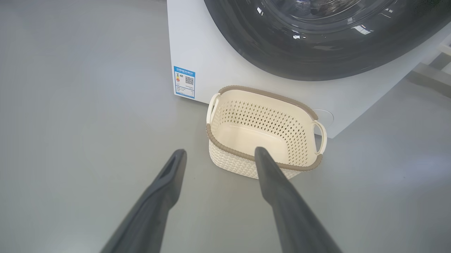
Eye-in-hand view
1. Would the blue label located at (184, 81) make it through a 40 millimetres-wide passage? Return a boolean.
false
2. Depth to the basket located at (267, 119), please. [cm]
The z-distance from the camera to the basket located at (267, 119) is 54.3 centimetres.
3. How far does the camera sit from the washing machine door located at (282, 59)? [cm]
In this image, the depth of the washing machine door located at (282, 59) is roughly 36.6 centimetres.
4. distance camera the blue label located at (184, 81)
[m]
The z-distance from the camera to the blue label located at (184, 81) is 0.516 metres.
